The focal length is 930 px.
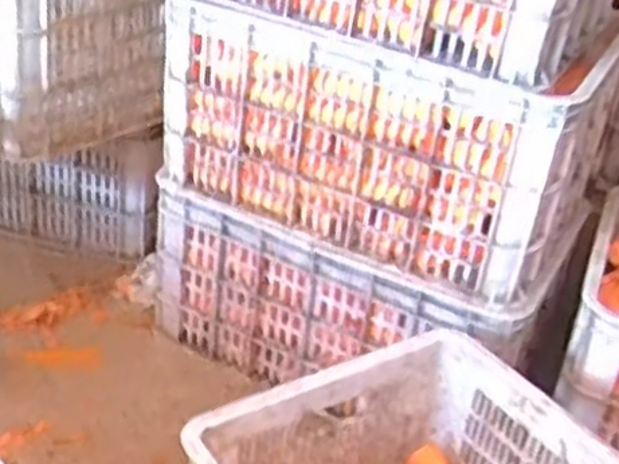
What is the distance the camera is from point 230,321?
1324 millimetres

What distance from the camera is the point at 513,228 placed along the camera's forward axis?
1.060 metres

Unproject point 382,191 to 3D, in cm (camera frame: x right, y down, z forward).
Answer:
(8.4, -4.9, 111.5)

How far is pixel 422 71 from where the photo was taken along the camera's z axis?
1.013m

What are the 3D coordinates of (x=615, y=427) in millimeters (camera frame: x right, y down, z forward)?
(347, 221, 1131)

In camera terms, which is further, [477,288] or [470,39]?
[477,288]

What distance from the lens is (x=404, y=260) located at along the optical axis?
114.4 cm

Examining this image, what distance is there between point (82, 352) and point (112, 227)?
0.247 m

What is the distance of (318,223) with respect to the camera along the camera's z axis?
1.179 meters

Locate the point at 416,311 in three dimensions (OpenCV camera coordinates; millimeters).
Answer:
(128, 95, 1159)

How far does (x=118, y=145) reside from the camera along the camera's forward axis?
1456 millimetres

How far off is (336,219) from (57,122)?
1.338 ft

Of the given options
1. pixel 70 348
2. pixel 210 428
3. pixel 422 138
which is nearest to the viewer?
pixel 210 428

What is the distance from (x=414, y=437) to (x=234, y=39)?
505 millimetres

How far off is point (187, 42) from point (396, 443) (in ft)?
1.755

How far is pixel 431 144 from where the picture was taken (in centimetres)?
105.7

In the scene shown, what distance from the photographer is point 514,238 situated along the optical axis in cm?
106.6

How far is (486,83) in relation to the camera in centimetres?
97.7

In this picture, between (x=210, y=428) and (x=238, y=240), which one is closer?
(x=210, y=428)

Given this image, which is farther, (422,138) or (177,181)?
(177,181)

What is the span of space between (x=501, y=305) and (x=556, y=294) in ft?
0.565

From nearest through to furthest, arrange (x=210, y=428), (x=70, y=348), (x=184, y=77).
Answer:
(x=210, y=428), (x=184, y=77), (x=70, y=348)

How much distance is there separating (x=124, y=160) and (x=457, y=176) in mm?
614
